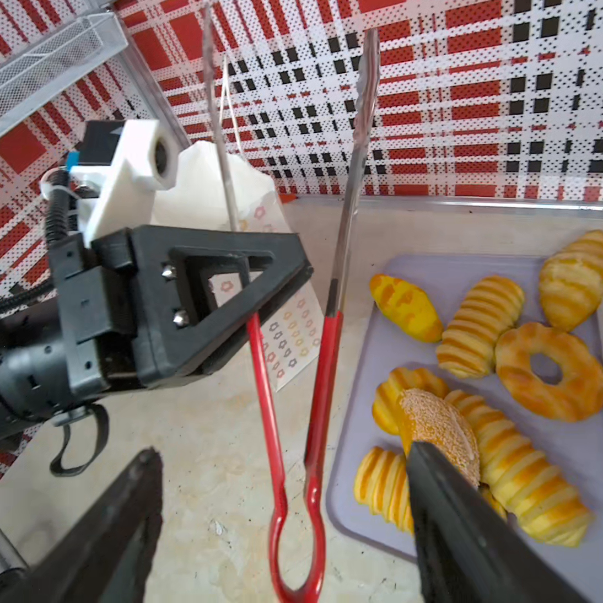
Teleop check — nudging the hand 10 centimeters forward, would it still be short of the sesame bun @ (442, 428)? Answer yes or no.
Yes.
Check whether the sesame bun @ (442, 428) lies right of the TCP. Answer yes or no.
Yes.
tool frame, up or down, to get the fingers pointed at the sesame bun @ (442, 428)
Down.
